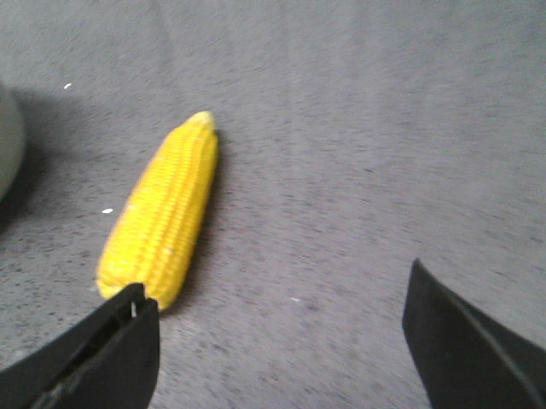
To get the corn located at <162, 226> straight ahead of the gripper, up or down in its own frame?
Down
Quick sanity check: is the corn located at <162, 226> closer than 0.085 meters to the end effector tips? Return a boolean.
False
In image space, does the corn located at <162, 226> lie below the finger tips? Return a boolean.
False
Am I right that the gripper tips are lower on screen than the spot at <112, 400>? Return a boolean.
False
